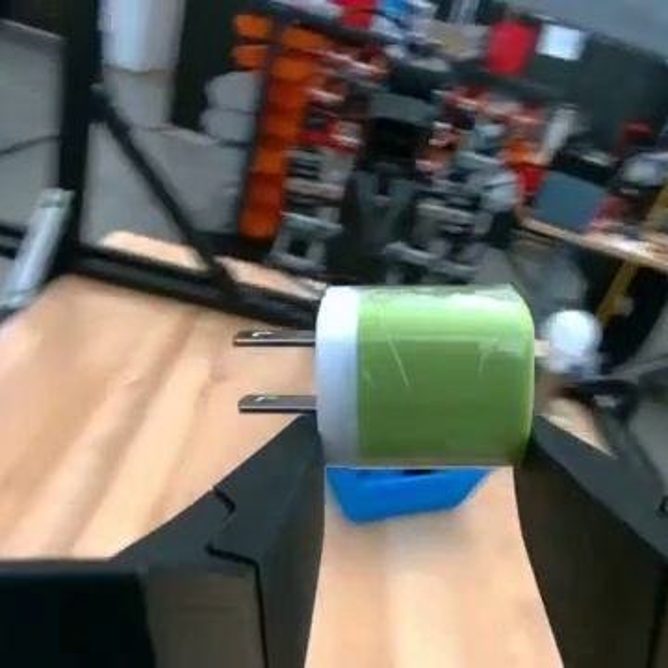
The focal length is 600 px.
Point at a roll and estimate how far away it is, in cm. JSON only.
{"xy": [423, 349], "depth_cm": 9.4}
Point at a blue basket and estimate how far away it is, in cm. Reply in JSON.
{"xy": [379, 492], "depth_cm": 50.4}
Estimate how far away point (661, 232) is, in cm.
257.1
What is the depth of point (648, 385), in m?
2.817
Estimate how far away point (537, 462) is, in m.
0.090
